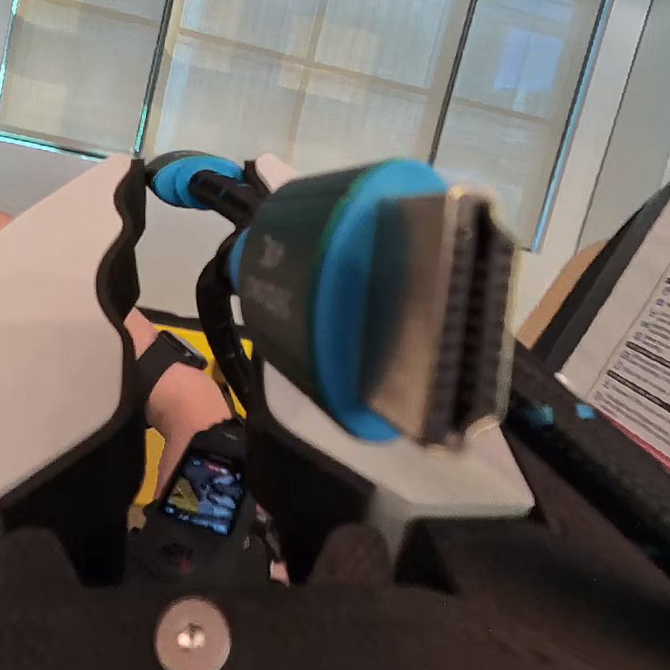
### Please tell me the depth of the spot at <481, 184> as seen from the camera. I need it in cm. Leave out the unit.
360.1

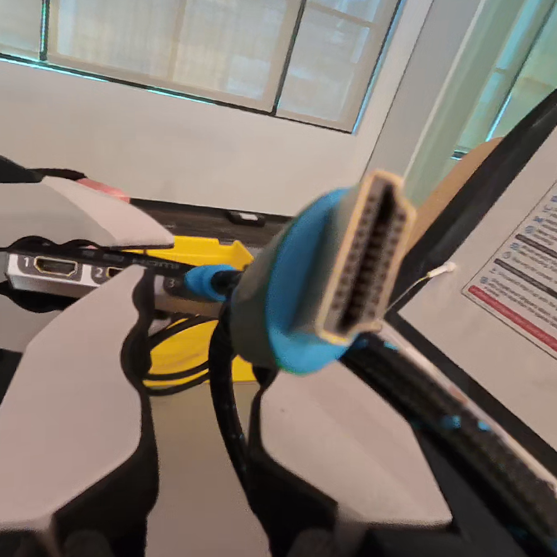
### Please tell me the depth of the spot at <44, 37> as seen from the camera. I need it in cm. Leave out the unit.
237.9

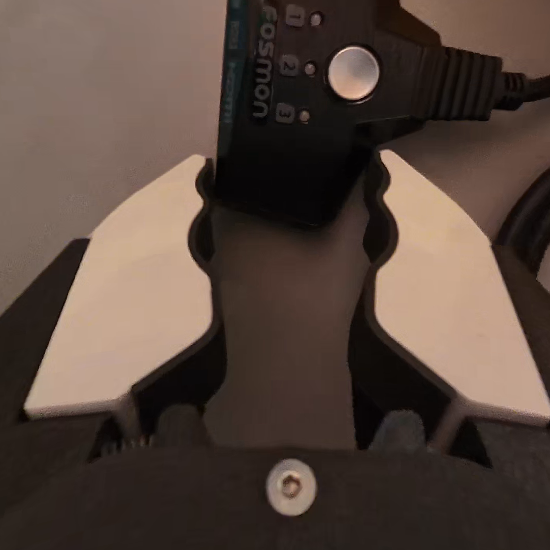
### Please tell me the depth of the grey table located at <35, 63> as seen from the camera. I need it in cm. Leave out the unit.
14.4

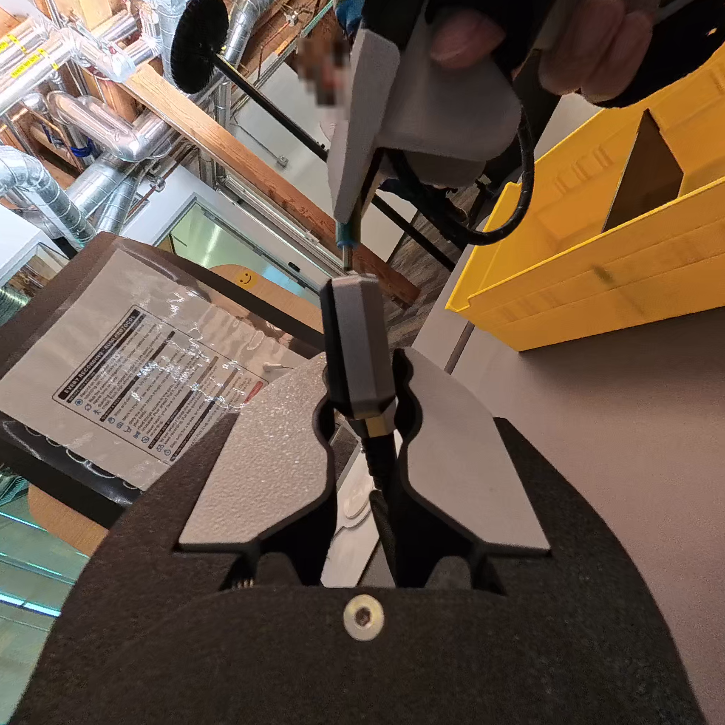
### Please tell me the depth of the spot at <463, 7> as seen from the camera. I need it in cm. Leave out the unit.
10.7

